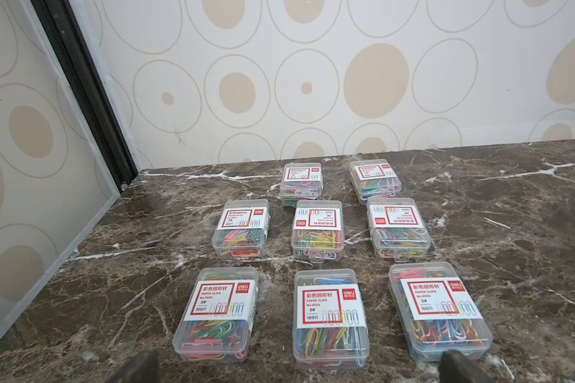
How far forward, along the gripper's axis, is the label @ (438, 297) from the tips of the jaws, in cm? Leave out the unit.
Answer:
9.4
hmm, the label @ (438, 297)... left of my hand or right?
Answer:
right
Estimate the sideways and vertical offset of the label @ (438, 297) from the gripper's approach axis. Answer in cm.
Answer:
right by 10.4; down by 6.1
